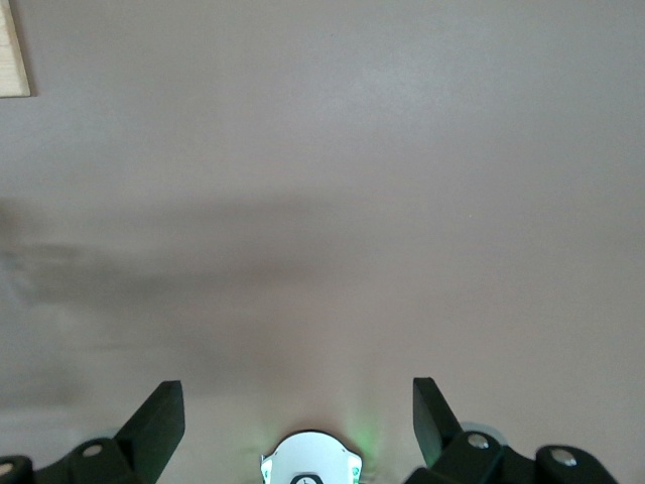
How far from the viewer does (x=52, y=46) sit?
54.9 cm

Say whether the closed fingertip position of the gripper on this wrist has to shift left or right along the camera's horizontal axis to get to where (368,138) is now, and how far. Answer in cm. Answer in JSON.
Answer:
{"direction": "right", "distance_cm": 7.5}

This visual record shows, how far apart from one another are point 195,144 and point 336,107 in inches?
8.57

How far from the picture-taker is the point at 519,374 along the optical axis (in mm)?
683

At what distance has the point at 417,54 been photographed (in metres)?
0.547

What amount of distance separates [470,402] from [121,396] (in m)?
0.634

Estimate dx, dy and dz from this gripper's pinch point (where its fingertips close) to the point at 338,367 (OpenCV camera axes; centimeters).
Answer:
(3.4, 15.8, 52.0)

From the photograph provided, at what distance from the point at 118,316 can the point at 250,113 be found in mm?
408

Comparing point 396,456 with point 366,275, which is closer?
point 366,275

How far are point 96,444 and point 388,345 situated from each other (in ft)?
1.977

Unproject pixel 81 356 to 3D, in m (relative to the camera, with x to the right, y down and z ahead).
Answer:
(-0.432, 0.200, 0.684)

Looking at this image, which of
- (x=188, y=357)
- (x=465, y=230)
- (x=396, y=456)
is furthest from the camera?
(x=396, y=456)

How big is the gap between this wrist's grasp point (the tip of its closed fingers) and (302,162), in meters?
0.463

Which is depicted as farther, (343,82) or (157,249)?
(157,249)

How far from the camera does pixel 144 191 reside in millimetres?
603

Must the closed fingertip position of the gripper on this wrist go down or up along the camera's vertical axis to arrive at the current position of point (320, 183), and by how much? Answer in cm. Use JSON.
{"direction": "up", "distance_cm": 15.2}

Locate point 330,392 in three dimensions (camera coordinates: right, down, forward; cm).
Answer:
(0.9, 26.7, 69.8)

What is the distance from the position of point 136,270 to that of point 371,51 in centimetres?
49.9

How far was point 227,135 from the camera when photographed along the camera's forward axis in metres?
0.580

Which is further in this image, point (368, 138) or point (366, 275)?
point (366, 275)

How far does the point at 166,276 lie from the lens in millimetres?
642

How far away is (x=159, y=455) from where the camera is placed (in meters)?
0.129

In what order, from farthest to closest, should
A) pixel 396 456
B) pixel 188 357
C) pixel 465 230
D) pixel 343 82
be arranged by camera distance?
pixel 396 456 > pixel 188 357 > pixel 465 230 > pixel 343 82

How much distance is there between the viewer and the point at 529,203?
602mm

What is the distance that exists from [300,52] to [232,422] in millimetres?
640

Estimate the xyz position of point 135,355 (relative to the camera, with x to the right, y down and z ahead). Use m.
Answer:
(-0.334, 0.197, 0.683)

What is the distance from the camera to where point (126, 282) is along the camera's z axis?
645 millimetres
